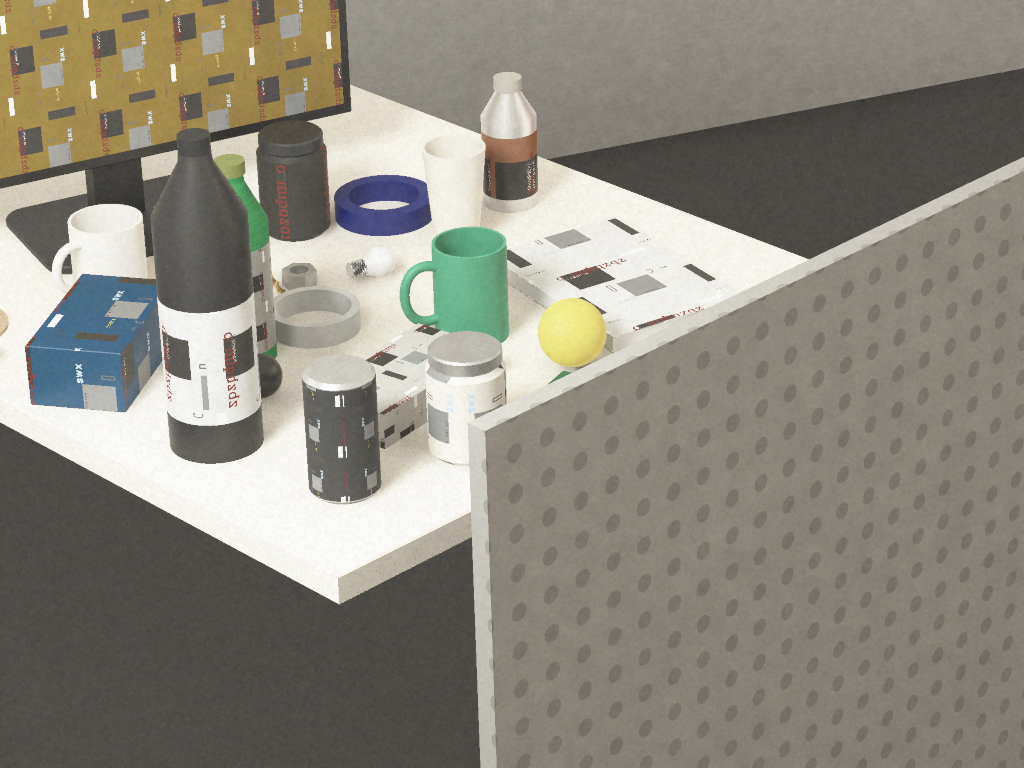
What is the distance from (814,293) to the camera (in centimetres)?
283.5

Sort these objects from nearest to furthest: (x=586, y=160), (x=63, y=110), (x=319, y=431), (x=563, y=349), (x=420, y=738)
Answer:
(x=319, y=431), (x=563, y=349), (x=63, y=110), (x=420, y=738), (x=586, y=160)

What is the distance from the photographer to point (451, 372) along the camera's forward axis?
2947mm

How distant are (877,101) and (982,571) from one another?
3.08 meters

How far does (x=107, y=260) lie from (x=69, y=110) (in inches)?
7.76

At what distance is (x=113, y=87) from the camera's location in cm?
340.4

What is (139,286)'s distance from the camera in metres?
3.20

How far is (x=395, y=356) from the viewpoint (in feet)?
10.21

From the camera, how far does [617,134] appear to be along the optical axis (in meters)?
5.99

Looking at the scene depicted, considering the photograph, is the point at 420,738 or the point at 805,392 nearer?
the point at 805,392

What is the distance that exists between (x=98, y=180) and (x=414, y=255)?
35.0 cm

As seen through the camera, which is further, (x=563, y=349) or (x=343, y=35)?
(x=343, y=35)

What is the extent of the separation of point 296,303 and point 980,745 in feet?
2.69

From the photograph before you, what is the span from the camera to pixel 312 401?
289.3 centimetres

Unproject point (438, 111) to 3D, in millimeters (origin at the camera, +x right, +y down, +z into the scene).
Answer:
(-131, -487, 5828)

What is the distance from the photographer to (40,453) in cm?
500.6

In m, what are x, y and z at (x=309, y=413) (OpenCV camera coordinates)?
(-0.180, 0.026, 2.903)
